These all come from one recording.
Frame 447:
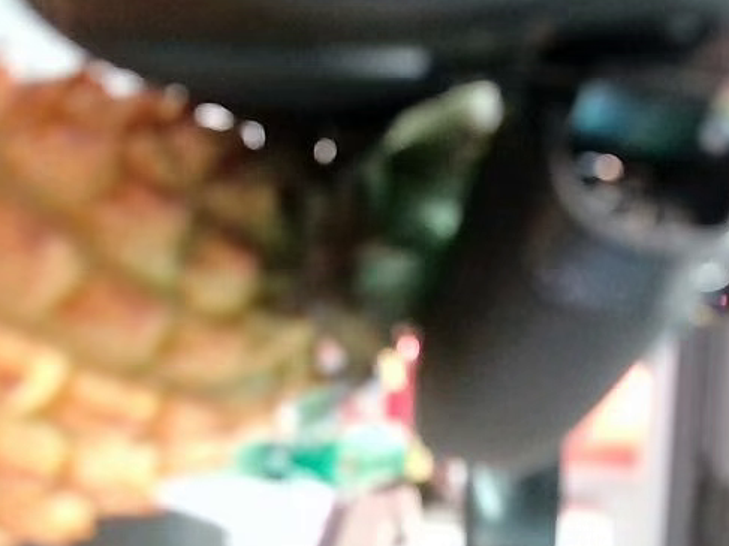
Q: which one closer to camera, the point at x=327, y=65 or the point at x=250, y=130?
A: the point at x=327, y=65
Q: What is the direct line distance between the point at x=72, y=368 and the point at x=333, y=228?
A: 0.049 m
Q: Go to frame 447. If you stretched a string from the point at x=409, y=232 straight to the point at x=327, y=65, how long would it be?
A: 0.034 m
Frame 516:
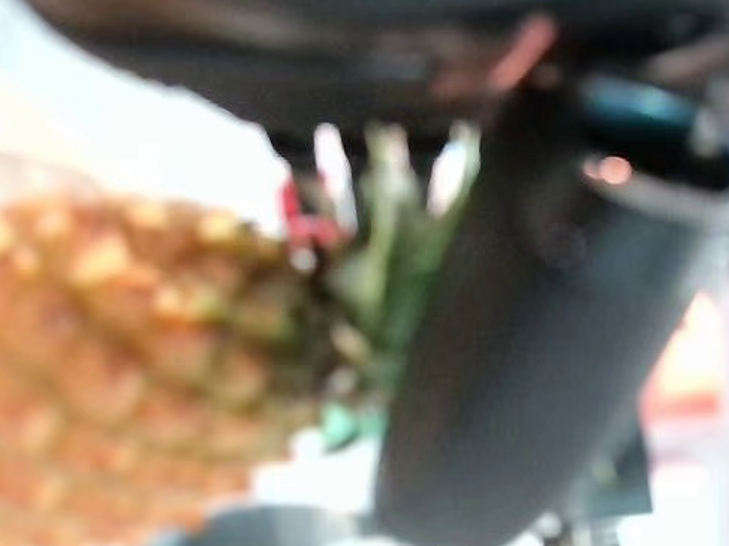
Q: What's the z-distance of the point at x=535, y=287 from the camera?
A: 0.051 m
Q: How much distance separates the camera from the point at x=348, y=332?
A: 0.100 m
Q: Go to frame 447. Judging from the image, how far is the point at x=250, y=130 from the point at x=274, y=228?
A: 0.019 m
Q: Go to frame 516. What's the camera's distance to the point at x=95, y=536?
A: 0.109 m
